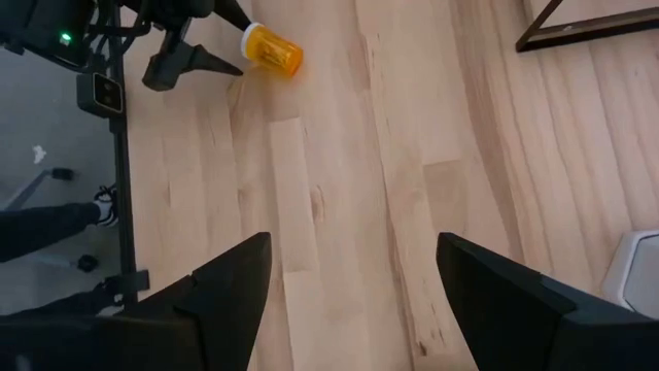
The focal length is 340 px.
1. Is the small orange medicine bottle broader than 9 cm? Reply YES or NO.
NO
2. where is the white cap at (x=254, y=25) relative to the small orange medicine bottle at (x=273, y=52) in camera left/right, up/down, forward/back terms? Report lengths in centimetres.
2.2 cm left, 3.2 cm up, 0.1 cm back
